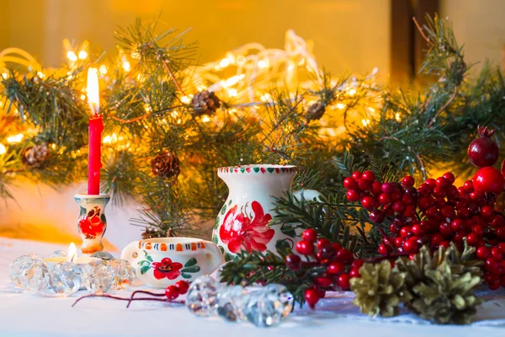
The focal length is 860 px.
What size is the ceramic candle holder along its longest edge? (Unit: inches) That's around 2 inches.
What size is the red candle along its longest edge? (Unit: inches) That's around 4 inches.
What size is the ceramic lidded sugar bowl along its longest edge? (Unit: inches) That's around 3 inches.
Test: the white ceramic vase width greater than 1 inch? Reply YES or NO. YES
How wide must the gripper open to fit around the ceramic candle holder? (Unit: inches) Approximately 1 inch.
